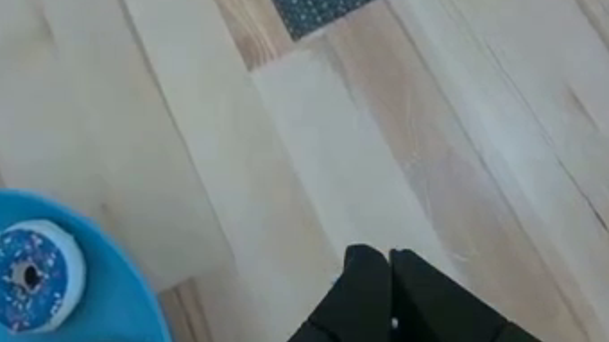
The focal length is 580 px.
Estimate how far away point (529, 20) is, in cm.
27.9
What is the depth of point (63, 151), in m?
0.296
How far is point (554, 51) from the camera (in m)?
0.274
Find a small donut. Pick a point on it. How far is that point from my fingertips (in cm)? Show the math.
Where the fingertips would meet: at (388, 269), depth ≈ 10.9 cm
Small donut: at (33, 267), depth ≈ 25.5 cm
Ahead = object depth − fingertip depth = 25.5 − 10.9 = 14.6 cm
Right of the fingertips ≈ -14.2 cm
Down from the fingertips ≈ 2.4 cm
Total distance = √(ahead² + right² + down²) = √(14.6² + (-14.2)² + 2.4²) = 20.5 cm
